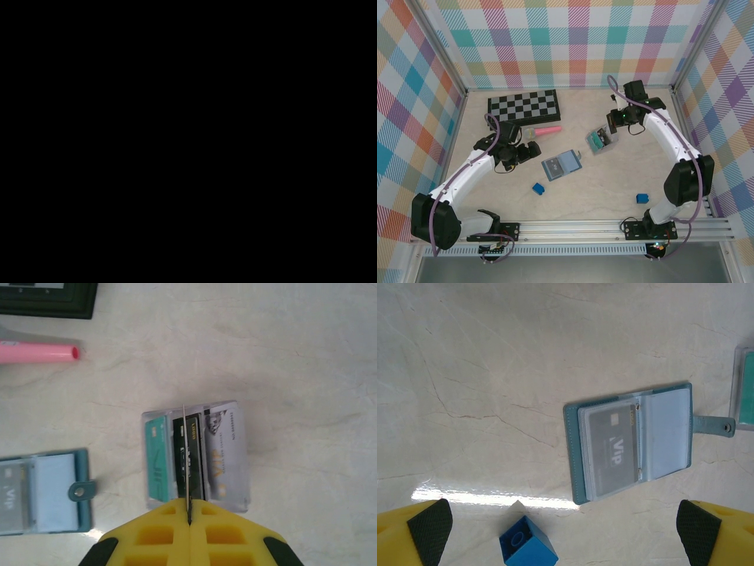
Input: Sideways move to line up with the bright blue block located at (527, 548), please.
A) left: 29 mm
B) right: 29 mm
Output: A
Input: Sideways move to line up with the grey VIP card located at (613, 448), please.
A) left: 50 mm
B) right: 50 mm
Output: B
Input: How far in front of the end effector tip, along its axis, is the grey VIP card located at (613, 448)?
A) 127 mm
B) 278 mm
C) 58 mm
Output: A
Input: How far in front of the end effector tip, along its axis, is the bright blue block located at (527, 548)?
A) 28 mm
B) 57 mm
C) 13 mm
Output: B
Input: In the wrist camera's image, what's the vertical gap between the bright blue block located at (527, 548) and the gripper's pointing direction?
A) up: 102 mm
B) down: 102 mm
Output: B
